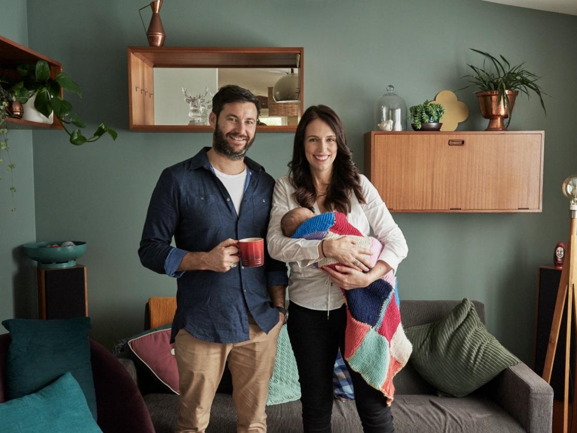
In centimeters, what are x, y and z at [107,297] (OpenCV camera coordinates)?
(-112, 50, 330)

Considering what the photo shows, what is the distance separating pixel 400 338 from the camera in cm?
192

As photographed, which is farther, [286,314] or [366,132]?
[366,132]

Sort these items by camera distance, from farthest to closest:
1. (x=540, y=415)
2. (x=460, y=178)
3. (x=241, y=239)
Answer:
(x=460, y=178) > (x=540, y=415) > (x=241, y=239)

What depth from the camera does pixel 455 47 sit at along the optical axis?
320 centimetres

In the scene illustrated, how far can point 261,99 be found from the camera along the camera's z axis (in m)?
3.16

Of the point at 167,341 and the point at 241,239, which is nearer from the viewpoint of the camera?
the point at 241,239

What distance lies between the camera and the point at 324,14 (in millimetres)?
3175

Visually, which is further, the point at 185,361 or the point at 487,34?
the point at 487,34

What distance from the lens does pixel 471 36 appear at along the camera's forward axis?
320 centimetres

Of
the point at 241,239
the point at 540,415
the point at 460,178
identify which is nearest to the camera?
the point at 241,239

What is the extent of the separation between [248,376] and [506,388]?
1.28 meters

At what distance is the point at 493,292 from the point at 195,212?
224 cm

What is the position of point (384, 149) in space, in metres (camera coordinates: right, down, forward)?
(0.54, -0.38, 2.99)

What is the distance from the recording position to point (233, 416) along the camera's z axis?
92.5 inches

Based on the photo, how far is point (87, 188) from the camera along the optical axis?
10.6 ft

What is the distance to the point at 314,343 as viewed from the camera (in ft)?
6.07

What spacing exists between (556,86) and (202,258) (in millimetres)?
2577

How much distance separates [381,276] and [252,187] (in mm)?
561

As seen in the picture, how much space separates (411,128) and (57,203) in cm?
220

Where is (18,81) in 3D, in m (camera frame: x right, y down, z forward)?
(-1.36, -0.68, 2.68)

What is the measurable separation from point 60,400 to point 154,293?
62.5 inches

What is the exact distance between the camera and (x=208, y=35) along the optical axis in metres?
3.17
